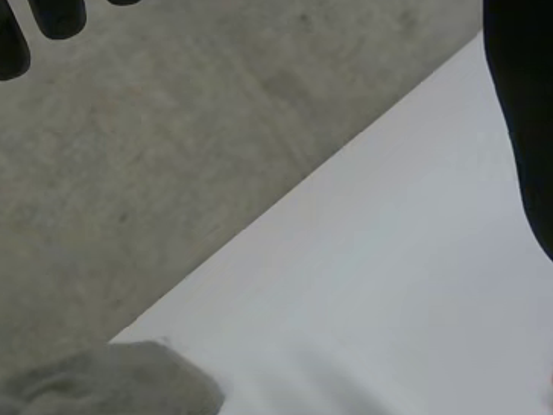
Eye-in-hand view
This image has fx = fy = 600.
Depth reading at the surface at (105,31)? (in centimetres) 62.6
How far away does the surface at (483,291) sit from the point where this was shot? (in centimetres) 34.6
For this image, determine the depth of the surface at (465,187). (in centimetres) 45.7
